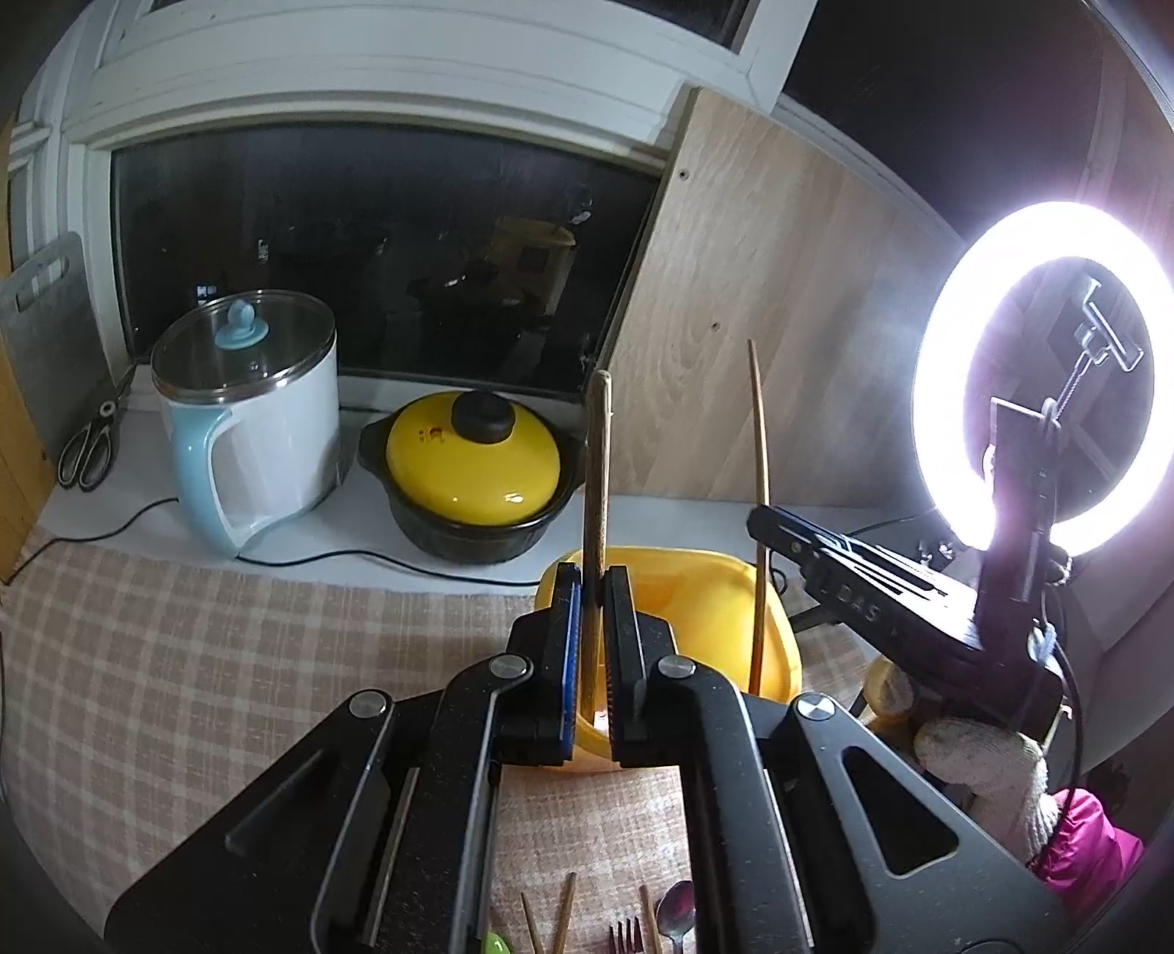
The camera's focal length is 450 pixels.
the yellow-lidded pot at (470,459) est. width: 14.1 cm
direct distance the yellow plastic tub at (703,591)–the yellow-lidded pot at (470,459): 18.8 cm
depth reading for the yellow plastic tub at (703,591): 27.5 cm
